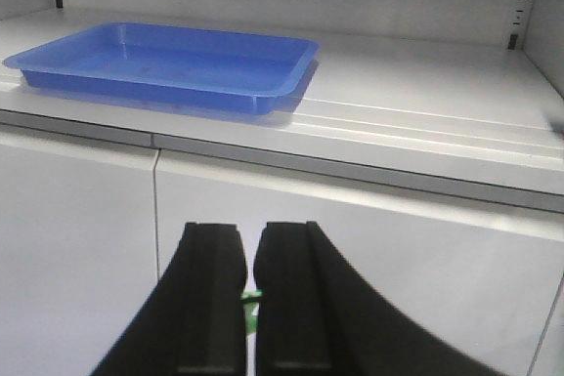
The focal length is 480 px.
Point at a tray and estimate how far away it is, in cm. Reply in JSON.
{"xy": [158, 62], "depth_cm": 65.3}
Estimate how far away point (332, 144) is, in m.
0.47
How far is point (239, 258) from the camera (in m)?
0.10
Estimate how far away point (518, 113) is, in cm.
52.7
